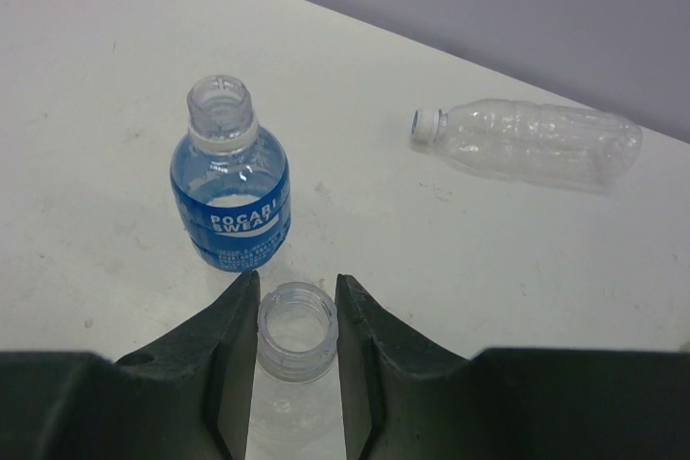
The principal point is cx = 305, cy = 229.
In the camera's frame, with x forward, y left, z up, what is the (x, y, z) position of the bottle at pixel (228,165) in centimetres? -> (19.3, 3.6, 3.0)
